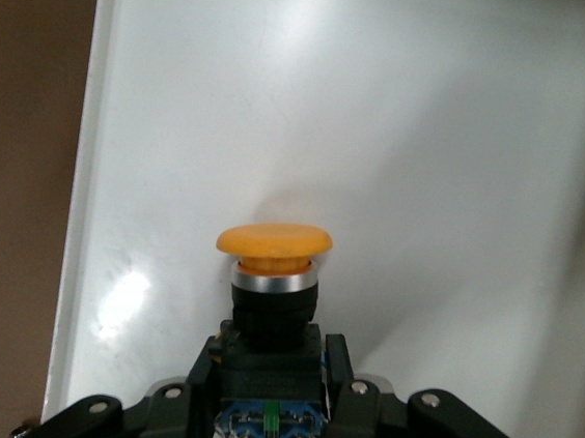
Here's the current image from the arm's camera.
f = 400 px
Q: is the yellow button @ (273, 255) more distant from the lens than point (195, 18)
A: No
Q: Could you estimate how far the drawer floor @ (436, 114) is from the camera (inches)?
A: 6.2 inches
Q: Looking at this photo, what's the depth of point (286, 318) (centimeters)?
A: 13.3 centimeters
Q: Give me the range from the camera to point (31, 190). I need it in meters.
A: 0.377 meters
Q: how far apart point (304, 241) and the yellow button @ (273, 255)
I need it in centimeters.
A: 1.2 centimeters
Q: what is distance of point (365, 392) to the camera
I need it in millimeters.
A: 114 millimeters
